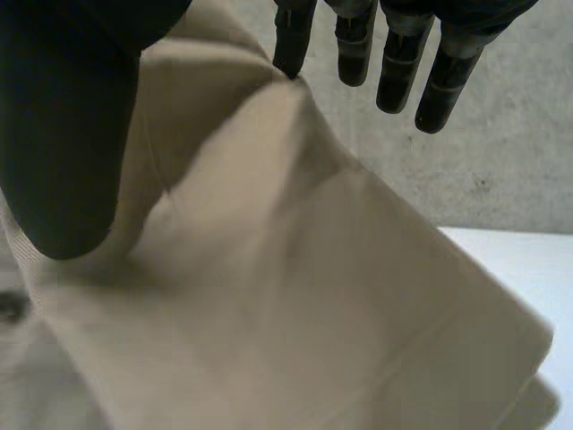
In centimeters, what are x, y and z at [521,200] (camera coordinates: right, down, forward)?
(36.6, -1.8, 53.7)

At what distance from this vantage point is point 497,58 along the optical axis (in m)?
0.503

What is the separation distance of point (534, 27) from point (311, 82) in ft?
1.106

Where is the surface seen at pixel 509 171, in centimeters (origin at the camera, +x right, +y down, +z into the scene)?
(34.6, -6.2, 53.4)

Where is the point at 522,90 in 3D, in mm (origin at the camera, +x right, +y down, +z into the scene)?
(342, -173, 499)

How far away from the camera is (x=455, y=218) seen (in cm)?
59.0

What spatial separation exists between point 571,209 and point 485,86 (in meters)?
0.219

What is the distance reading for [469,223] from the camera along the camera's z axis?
581mm

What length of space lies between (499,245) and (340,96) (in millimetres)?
351

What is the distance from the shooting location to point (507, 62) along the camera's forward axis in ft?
1.636

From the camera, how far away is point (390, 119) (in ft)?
1.954

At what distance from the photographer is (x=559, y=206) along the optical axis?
516 millimetres

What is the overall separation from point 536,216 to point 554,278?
0.145m

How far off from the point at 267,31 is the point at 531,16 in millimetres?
415

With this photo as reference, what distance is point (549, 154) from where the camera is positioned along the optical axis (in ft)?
1.657

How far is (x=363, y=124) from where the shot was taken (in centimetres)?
62.0

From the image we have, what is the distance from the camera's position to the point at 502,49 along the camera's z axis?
1.630 ft

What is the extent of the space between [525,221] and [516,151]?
110 mm
